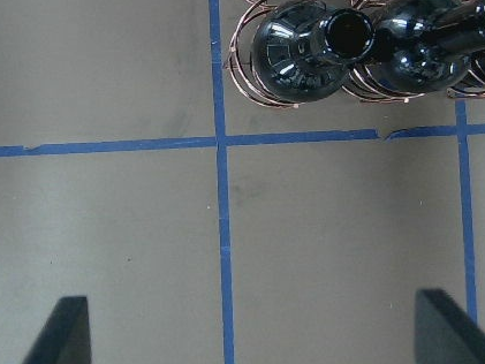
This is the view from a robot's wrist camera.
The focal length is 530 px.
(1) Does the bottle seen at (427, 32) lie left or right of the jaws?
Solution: right
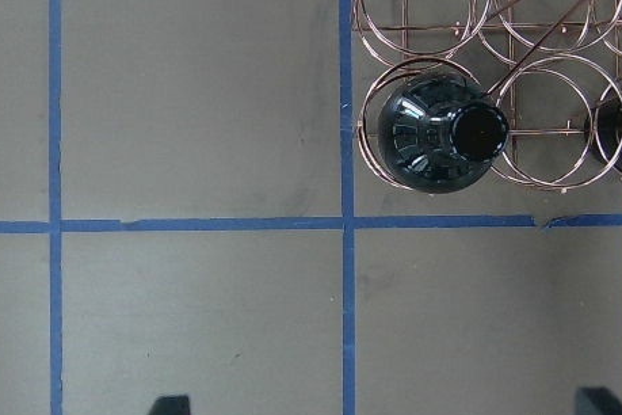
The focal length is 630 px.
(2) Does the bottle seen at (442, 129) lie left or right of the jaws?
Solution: right
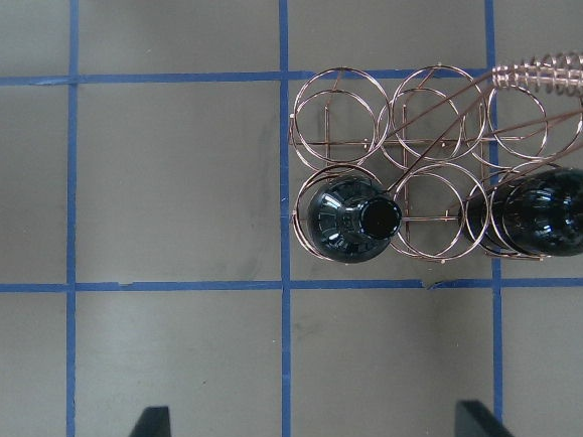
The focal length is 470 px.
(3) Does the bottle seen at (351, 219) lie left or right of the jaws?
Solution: right
